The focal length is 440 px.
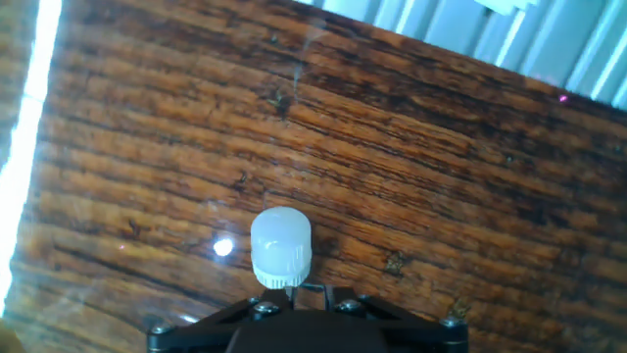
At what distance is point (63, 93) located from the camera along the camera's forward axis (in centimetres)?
35.6

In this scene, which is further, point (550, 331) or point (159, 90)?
point (550, 331)

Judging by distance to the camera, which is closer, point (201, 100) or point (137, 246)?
point (201, 100)

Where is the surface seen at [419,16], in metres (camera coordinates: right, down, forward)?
(0.077, -0.116, 0.330)

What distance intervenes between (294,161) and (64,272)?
0.791ft

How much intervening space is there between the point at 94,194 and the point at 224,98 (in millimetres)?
146

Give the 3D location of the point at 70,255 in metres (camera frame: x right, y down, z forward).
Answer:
(-0.225, 0.076, 0.406)

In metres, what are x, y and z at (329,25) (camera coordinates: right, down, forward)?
(0.010, -0.111, 0.333)

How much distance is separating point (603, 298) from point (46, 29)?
0.521 meters

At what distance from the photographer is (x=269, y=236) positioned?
0.338 metres

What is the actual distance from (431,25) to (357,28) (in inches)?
2.19

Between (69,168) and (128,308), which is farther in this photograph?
(128,308)

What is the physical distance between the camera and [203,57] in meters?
0.344

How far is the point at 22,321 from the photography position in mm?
431

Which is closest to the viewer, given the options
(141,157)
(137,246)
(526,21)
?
(526,21)

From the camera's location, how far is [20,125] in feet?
1.201

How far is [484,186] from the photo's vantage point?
37.1cm

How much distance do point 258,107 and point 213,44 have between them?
5.8 cm

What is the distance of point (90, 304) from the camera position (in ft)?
1.386

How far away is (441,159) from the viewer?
0.365 meters

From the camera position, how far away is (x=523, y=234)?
15.12 inches

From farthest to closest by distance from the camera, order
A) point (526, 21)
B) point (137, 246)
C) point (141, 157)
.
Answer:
1. point (137, 246)
2. point (141, 157)
3. point (526, 21)
